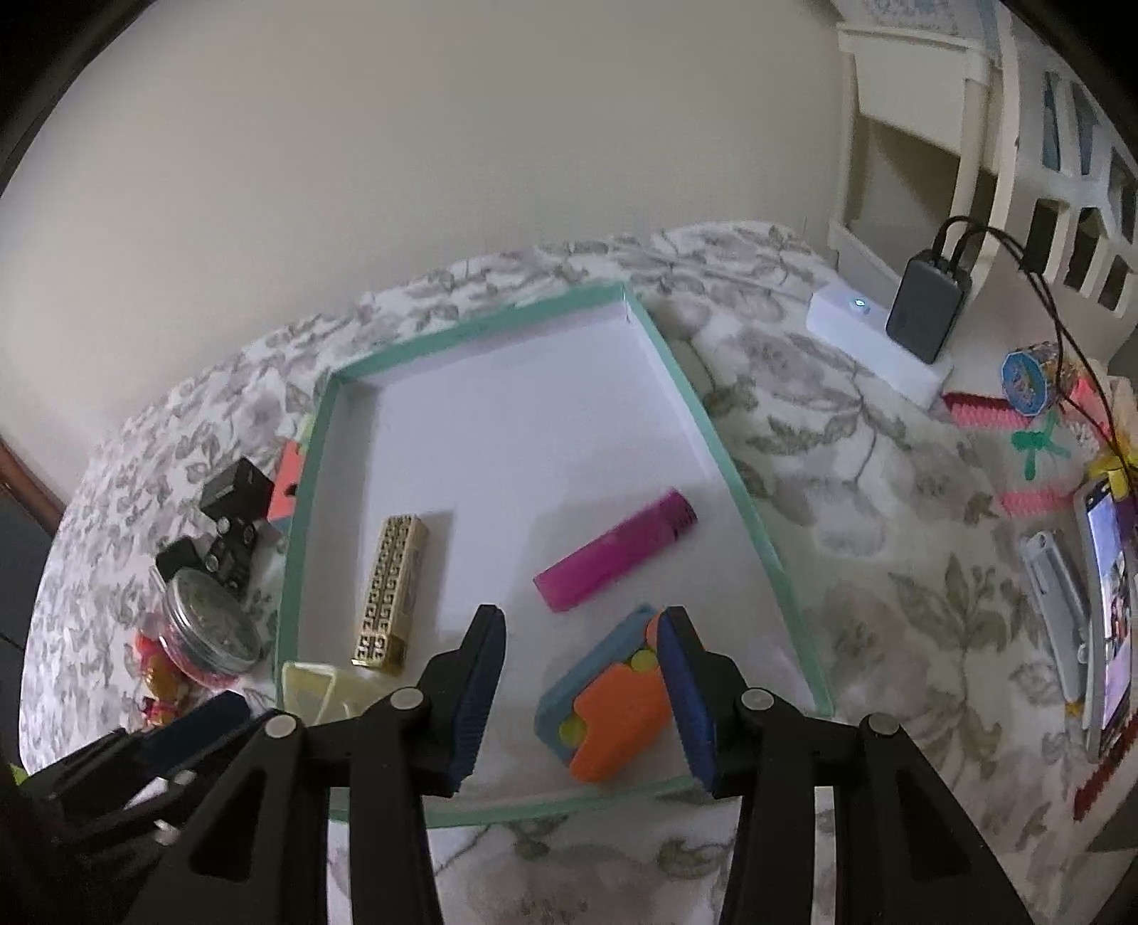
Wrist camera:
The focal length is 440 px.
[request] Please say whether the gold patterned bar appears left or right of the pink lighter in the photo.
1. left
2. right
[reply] 1
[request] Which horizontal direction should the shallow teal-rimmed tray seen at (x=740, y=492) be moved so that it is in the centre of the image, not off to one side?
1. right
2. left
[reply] 2
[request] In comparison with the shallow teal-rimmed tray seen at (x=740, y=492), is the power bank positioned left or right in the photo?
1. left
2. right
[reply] 2
